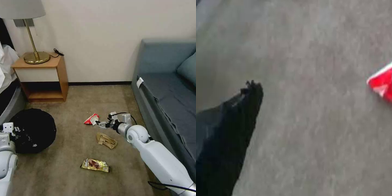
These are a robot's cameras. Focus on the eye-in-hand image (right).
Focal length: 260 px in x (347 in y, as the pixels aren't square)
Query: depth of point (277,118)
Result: approximately 522 millimeters
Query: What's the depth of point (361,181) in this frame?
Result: approximately 391 millimeters
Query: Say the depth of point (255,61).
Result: approximately 628 millimeters
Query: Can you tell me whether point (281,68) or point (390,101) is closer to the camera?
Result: point (390,101)
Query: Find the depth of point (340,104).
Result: approximately 471 millimeters
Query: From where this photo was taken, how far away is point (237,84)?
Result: approximately 620 millimeters
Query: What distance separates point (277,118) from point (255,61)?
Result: approximately 152 millimeters
